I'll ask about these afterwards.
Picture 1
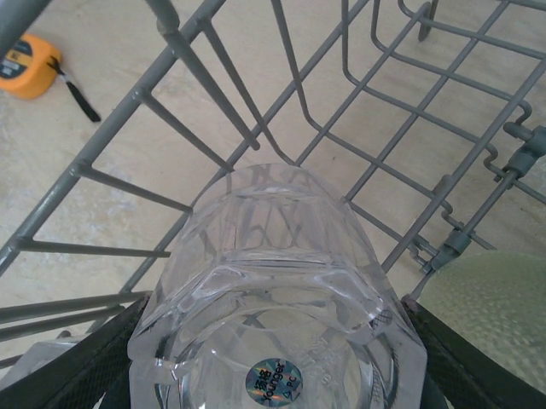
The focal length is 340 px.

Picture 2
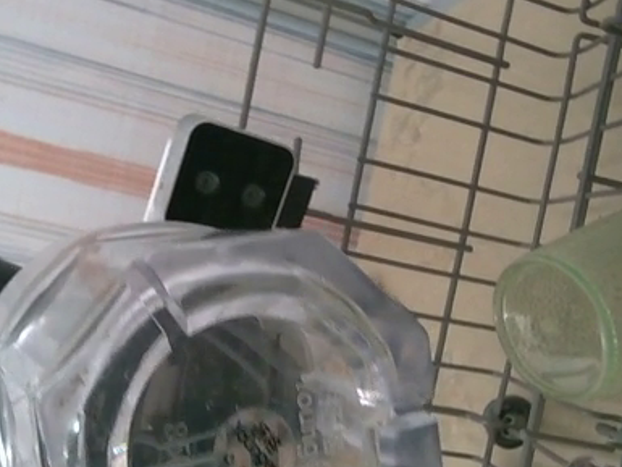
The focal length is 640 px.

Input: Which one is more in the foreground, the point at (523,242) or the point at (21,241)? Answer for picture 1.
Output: the point at (21,241)
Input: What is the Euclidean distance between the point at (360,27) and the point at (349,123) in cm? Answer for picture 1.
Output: approximately 8.2 centimetres
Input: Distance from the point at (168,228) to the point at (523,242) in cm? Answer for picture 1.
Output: approximately 24.8 centimetres
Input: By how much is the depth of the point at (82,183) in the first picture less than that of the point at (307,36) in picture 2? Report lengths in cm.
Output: 51.7 centimetres
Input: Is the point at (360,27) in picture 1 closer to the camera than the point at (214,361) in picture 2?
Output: no
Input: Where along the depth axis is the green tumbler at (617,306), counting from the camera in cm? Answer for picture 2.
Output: approximately 22.5 centimetres
